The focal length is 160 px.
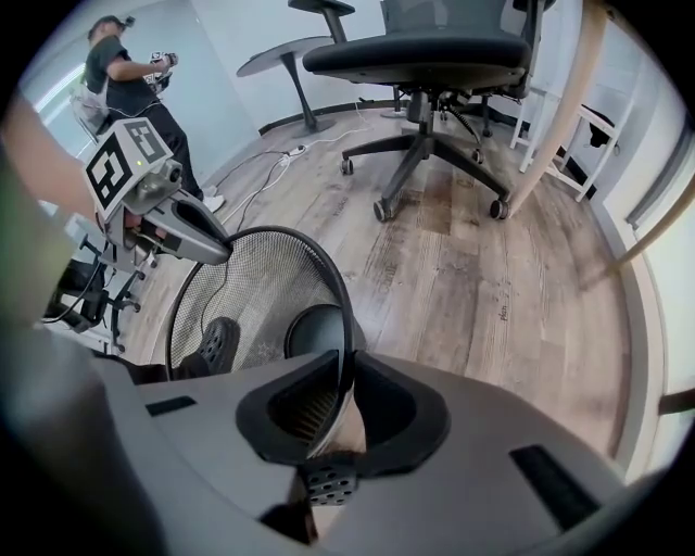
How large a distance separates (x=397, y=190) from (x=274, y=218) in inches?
19.38

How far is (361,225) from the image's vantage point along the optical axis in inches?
20.24

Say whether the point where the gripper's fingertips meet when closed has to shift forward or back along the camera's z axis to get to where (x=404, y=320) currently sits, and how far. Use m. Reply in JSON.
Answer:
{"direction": "forward", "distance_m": 0.248}

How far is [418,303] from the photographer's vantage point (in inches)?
14.38

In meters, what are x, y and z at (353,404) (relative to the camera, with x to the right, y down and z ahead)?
(0.010, 0.273, 0.292)

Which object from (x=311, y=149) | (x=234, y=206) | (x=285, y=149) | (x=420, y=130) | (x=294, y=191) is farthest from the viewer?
(x=285, y=149)

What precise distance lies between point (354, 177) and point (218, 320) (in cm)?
73.2

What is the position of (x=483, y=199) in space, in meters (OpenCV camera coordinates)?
(0.493, -0.274, 0.473)

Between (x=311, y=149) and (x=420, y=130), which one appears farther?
(x=311, y=149)

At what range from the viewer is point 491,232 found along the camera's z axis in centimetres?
40.6

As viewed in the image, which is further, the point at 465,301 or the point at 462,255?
the point at 462,255

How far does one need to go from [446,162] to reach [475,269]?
577mm

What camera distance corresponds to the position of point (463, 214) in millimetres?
457

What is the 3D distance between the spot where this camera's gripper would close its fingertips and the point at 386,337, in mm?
271

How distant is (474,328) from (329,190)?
0.682 meters

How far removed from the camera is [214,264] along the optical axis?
163mm

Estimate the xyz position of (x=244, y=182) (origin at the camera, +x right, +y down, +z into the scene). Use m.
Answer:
(-0.694, -0.608, 0.912)

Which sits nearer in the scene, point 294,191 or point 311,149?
point 294,191

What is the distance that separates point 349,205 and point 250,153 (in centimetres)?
159.0

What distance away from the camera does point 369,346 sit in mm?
344

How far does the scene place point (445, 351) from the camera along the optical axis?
11.97 inches

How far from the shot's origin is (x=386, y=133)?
0.880m

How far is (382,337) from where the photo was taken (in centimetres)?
34.8

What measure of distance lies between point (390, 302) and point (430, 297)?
0.319ft

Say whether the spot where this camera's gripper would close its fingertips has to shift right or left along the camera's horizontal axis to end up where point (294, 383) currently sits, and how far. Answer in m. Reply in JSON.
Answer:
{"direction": "left", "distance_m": 0.018}

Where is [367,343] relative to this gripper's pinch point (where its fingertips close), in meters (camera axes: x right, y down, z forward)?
(0.049, 0.102, 0.242)

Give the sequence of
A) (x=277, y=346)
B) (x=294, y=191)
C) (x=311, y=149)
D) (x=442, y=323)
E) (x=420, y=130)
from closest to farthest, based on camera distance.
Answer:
(x=442, y=323) → (x=277, y=346) → (x=420, y=130) → (x=294, y=191) → (x=311, y=149)
